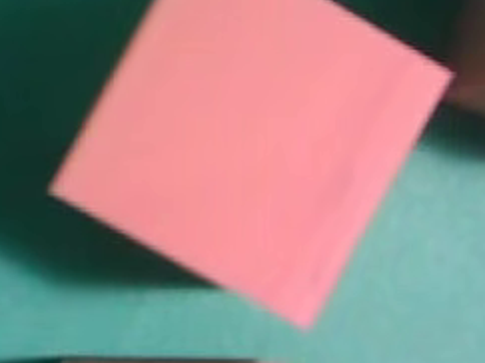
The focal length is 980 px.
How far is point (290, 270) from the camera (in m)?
0.100
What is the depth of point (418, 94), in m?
0.101
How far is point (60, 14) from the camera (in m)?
0.127
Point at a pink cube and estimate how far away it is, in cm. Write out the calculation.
Location: (250, 130)
Edge pixels: (178, 260), (324, 1)
Apparent size = sqrt((324 - 178)^2 + (260 - 1)^2) = 297 px
Real size ≈ 3.0 cm
Depth = focal length * real size / apparent size = 980 * 3.0 / 297 = 9.9 cm
